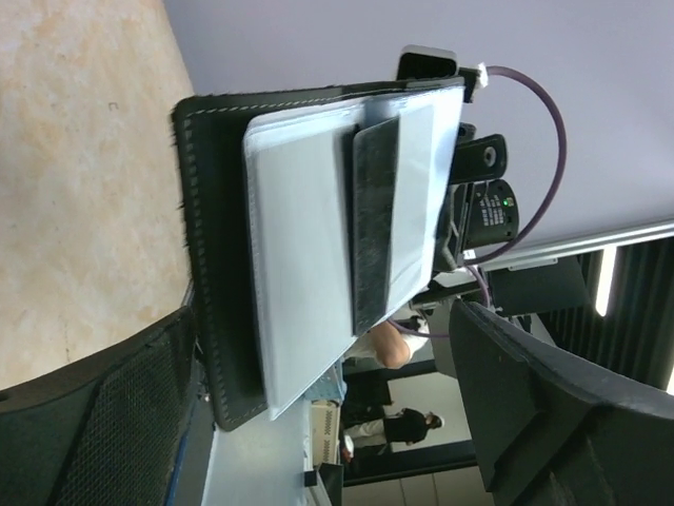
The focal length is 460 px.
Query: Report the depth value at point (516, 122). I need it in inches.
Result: Approx. 30.2 inches.
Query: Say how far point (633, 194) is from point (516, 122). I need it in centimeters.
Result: Approx. 30.1 centimeters.
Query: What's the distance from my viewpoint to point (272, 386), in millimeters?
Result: Approx. 149 millimeters.
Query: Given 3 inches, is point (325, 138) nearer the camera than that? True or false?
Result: False.
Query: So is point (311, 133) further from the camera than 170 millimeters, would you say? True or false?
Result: False.
